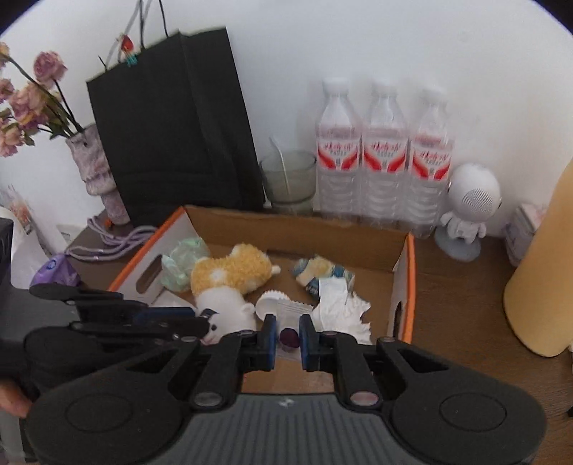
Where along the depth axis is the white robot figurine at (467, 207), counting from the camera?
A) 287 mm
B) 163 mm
A
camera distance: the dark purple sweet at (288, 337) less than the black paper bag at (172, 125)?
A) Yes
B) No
A
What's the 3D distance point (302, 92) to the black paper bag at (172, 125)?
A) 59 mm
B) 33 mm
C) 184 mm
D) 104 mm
C
